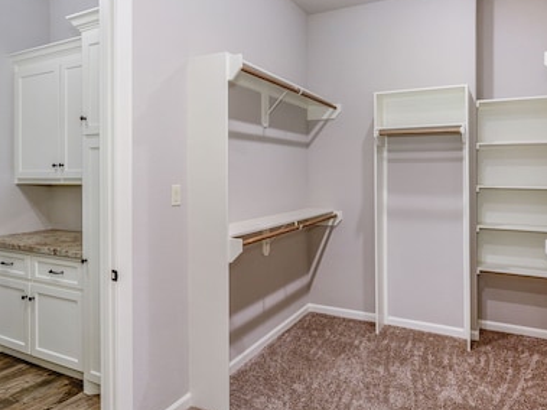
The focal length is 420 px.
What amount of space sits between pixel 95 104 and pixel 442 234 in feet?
9.14

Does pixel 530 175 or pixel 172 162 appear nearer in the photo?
pixel 172 162

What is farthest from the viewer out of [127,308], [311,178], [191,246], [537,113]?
[311,178]

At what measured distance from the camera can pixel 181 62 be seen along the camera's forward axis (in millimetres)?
2295

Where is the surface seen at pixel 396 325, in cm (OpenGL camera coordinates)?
(105, -101, -369)

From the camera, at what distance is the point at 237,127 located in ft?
9.37

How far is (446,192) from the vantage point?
11.3 feet

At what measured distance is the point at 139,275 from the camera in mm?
2096

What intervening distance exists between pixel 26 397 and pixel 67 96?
6.55 ft

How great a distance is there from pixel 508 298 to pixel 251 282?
6.97 ft

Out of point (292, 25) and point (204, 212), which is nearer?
point (204, 212)

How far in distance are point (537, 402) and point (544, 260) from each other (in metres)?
1.20

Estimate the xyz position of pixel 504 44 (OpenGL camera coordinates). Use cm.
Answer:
(190, 133, -336)

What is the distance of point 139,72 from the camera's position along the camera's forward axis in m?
2.02

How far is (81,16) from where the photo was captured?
2.64 metres

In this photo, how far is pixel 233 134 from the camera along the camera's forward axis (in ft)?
9.23

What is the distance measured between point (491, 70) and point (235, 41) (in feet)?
7.09

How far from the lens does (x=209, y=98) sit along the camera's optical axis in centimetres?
229

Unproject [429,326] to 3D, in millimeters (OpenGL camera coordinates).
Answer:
(1282, -990, -3559)

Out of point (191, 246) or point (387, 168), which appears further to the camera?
point (387, 168)

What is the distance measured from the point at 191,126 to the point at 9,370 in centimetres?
215

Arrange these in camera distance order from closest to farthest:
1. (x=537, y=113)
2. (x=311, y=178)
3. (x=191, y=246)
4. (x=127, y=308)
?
(x=127, y=308), (x=191, y=246), (x=537, y=113), (x=311, y=178)

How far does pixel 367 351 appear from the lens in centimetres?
319
